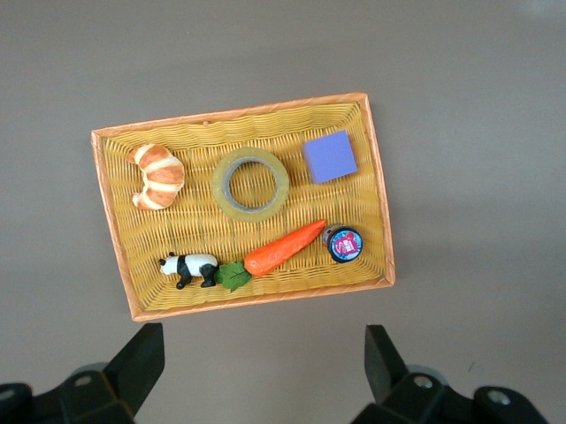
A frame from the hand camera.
If the gripper is at the image centre, which way, left or right, must it move in the image to reach the croissant? Left.
If the camera swivels sideways, in which direction, left or right, is the croissant lost before it is ever centred? Right.
If the arm jogs its gripper a bit to the right in the camera image, does that move it away from or toward the tape? Away from.
